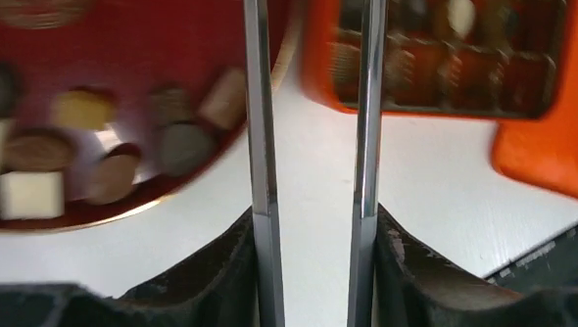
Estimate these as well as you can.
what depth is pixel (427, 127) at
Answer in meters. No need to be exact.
It's about 0.33 m away.
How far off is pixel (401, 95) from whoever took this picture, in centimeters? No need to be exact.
Estimated at 27 cm.
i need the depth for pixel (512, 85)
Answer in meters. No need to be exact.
0.29 m or so.
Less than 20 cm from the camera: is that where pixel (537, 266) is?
no
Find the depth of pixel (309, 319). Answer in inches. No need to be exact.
Pixel (309, 319) sits about 14 in away.
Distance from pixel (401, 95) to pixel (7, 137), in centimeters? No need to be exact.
Straight line: 24 cm.
